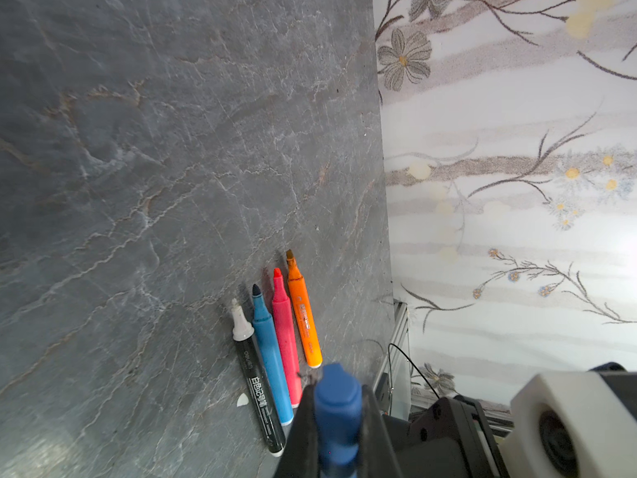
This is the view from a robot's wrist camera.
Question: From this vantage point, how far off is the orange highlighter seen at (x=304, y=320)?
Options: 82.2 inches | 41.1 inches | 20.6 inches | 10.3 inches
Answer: 10.3 inches

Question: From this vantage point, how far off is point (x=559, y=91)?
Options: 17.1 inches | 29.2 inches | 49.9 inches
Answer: 17.1 inches

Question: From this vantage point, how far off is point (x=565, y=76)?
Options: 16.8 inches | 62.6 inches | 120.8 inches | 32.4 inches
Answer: 16.8 inches

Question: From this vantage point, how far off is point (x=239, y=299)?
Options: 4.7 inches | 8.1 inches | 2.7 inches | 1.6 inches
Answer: 8.1 inches

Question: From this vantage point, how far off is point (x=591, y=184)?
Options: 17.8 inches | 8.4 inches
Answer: 17.8 inches

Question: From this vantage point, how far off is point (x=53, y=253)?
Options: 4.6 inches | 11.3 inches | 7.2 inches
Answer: 4.6 inches

